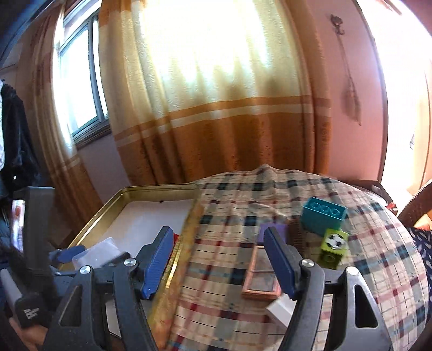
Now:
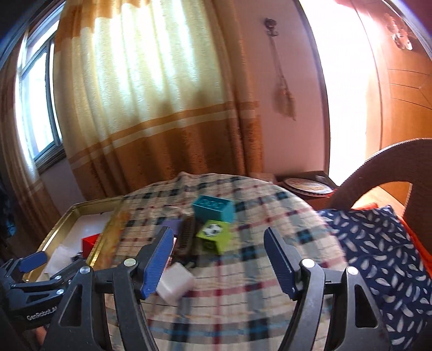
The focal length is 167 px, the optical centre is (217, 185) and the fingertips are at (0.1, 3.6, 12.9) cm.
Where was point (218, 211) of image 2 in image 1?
[337, 219]
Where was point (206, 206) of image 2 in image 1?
[321, 211]
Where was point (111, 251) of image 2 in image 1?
[186, 257]
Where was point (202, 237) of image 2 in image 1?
[326, 249]
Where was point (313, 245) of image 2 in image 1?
[409, 261]
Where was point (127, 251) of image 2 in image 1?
[208, 259]
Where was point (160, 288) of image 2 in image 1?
[279, 312]
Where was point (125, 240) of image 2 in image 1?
[202, 242]
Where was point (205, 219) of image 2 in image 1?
[317, 226]
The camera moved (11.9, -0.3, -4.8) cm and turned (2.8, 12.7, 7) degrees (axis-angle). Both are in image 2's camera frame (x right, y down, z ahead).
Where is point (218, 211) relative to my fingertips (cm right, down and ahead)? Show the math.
In image 1: (337, 219)
Lens distortion: too large to triangulate
Estimated depth: about 24.7 cm
Right of the camera = (x - centre x) * depth / focal length = (218 - 217) * 24.7 / 167 = 0.1 cm
Down from the camera = (y - centre y) * depth / focal length = (211 - 185) * 24.7 / 167 = 3.8 cm
From the fingertips = (right, down, depth) - fingertips = (0.1, 3.8, 24.7) - (0.1, 3.6, 12.9) = (0.0, 0.2, 11.8) cm
Between the fingers? no
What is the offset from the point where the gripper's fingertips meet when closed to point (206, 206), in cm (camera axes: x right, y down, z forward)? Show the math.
In image 1: (321, 211)
Lens distortion: too large to triangulate
Estimated depth: about 26.9 cm
Right of the camera = (x - centre x) * depth / focal length = (206 - 217) * 26.9 / 167 = -1.8 cm
Down from the camera = (y - centre y) * depth / focal length = (206 - 185) * 26.9 / 167 = 3.4 cm
From the fingertips = (right, down, depth) - fingertips = (-1.8, 3.4, 26.9) - (0.1, 3.6, 12.9) = (-1.9, -0.2, 14.0) cm
Between the fingers? no
